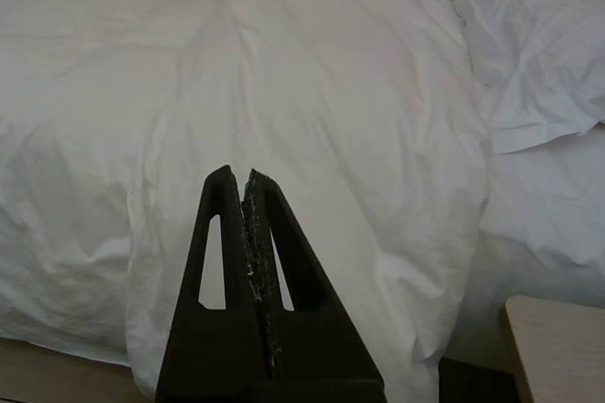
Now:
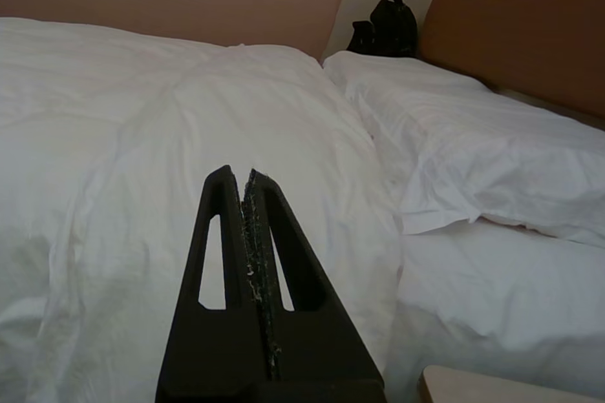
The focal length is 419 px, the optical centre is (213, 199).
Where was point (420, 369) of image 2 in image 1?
[503, 297]
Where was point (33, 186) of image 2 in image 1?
[102, 133]
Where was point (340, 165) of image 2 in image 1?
[420, 80]
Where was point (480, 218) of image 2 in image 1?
[597, 126]
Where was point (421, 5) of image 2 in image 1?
out of view
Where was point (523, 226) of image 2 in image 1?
out of view
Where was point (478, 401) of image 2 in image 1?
[566, 332]
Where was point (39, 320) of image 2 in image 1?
[127, 259]
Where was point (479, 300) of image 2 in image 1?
[580, 225]
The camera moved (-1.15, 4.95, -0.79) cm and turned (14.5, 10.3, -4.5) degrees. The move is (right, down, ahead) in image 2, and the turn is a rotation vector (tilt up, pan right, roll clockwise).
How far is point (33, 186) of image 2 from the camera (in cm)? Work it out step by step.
Same point in image 1: (102, 133)
Lens distortion: small
With the camera's turn undone = (102, 133) rotated by (-14.5, -10.3, 4.5) degrees = (20, 227)
Parallax in y = 227 − 186 = 41 px
Pixels from centre = 227 − 199 = 28 px
Depth = (focal length × move down − pixels from centre × move ahead) ÷ parallax = (419 × 4.95 − 28 × (-0.79)) ÷ 41 = (2074.05 − (-22.12)) ÷ 41 = 2096.17 ÷ 41 = 51.1 cm
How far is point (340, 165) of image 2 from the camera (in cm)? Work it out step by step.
Same point in image 1: (420, 80)
Lens distortion: small
With the camera's turn undone = (420, 80) rotated by (-14.5, -10.3, 4.5) degrees = (332, 205)
Parallax in y = 205 − 165 = 40 px
Pixels from centre = 205 − 199 = 6 px
Depth = (focal length × move down − pixels from centre × move ahead) ÷ parallax = (419 × 4.95 − 6 × (-0.79)) ÷ 40 = (2074.05 − (-4.74)) ÷ 40 = 2078.79 ÷ 40 = 52.0 cm
